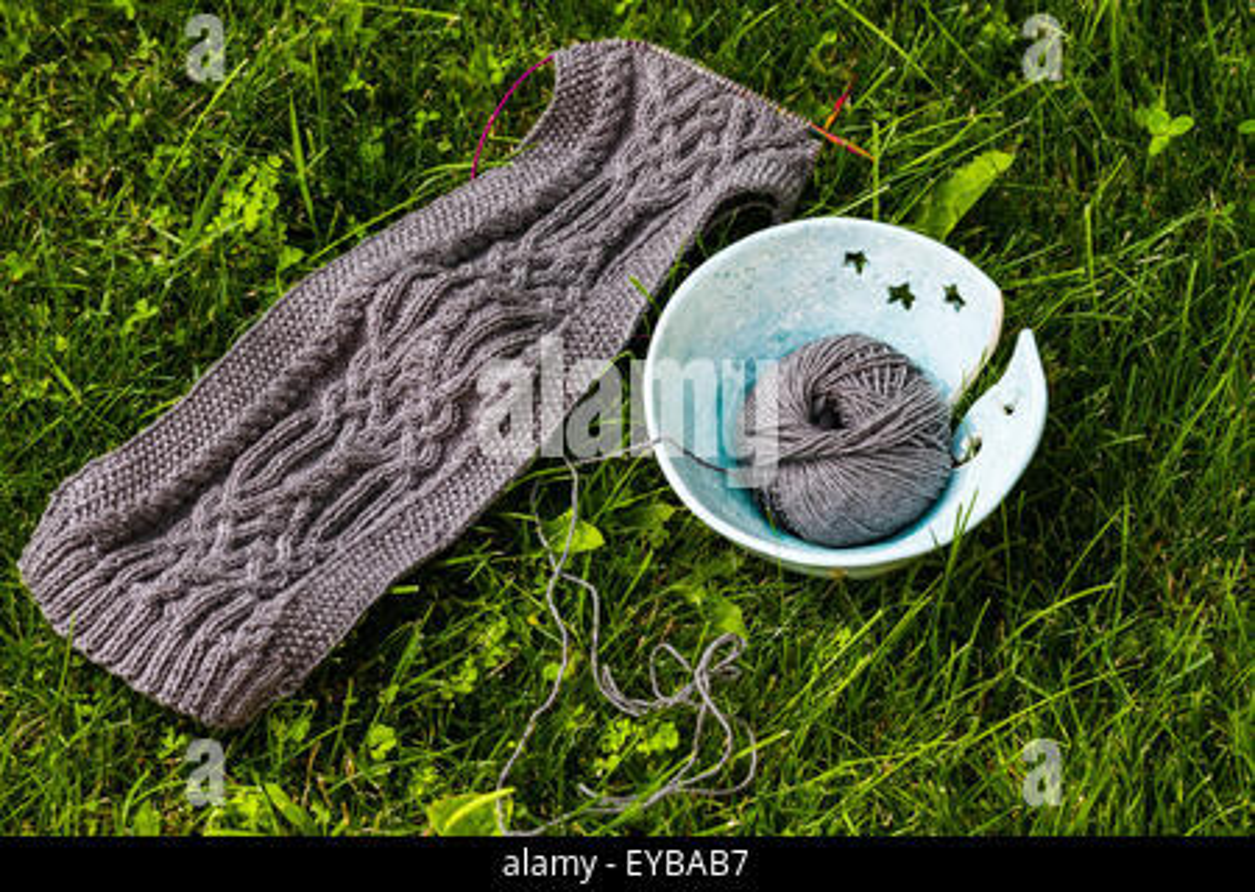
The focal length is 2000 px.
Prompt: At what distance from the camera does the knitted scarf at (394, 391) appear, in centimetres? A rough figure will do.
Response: Estimated at 80 centimetres.

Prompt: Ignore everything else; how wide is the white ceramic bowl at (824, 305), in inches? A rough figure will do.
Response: The white ceramic bowl at (824, 305): about 6 inches.

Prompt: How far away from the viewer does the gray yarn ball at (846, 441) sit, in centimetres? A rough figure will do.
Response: It's about 76 centimetres away.

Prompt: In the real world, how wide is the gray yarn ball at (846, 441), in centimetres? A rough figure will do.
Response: Best guess: 8 centimetres.

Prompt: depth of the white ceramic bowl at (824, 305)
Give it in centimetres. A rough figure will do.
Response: Roughly 82 centimetres.

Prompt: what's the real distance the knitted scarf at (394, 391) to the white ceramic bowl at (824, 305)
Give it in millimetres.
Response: Roughly 179 millimetres.

